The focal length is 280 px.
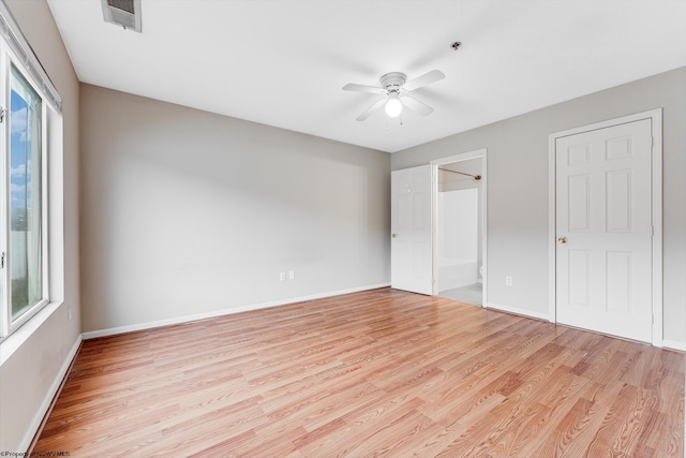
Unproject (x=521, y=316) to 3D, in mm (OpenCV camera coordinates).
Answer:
(2102, 1035, 3342)

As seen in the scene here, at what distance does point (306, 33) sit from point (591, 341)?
3.58 metres

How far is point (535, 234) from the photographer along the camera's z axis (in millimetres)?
3277

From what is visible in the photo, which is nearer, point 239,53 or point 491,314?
point 239,53

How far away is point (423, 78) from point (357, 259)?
3.00 m

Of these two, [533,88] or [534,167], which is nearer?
[533,88]

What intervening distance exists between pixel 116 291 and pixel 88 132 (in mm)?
1543

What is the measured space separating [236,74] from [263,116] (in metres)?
0.93

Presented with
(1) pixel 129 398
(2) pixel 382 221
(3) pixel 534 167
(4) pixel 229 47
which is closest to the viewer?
(1) pixel 129 398

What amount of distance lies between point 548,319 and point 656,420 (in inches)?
67.2

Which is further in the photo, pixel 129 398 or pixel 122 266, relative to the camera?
pixel 122 266

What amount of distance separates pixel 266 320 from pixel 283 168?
6.45 ft

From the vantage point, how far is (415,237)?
15.0 feet

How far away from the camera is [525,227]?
3.36m

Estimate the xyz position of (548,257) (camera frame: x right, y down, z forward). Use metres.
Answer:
(2.29, 0.32, 3.17)

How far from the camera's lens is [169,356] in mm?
2332

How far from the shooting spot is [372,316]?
338 cm

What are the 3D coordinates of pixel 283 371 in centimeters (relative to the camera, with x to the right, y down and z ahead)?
(-44, 106, 210)

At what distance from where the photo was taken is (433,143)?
4.38m

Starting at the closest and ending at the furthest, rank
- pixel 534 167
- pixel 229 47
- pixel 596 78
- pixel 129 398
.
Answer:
pixel 129 398
pixel 229 47
pixel 596 78
pixel 534 167

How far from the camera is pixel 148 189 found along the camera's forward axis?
296cm

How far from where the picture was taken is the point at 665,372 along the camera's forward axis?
2055mm

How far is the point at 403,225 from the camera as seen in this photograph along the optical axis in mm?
4750
